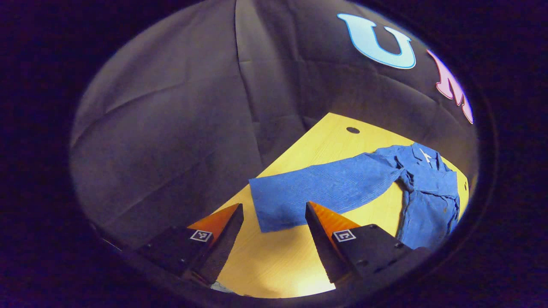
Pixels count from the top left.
Query: Checking: how far is the point at (373, 99) from my camera right now? Reply in plain English.
Result: The estimated depth of the point at (373, 99) from the camera is 15.2 in.
Query: Checking: how far is the point at (384, 125) from my camera right now? Reply in plain English.
Result: The estimated depth of the point at (384, 125) from the camera is 16.6 in.
Query: Checking: how far is the point at (277, 137) from my camera right now? Reply in plain English.
Result: The estimated depth of the point at (277, 137) from the camera is 26.5 in.
Query: Checking: how far is the point at (184, 82) from my camera right now? Reply in plain English.
Result: The estimated depth of the point at (184, 82) from the camera is 12.0 in.
Query: Checking: how far is the point at (241, 238) from my camera right now? Reply in plain English.
Result: The estimated depth of the point at (241, 238) from the camera is 6.6 in.
Query: Checking: how far is the point at (331, 135) from my camera right now? Reply in plain English.
Result: The estimated depth of the point at (331, 135) from the camera is 16.0 in.
Query: Please tell me the depth of the point at (369, 164) as seen from the camera. Reply in plain English.
Result: From the lens, the point at (369, 164) is about 11.0 in away.
